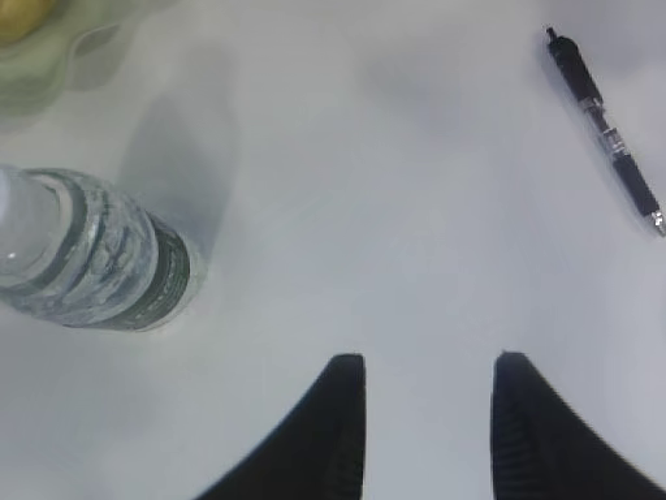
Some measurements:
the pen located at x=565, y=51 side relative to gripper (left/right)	right
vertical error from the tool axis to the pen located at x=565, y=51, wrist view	up 3.2 cm
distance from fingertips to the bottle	17.6 cm
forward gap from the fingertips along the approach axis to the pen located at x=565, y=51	31.5 cm
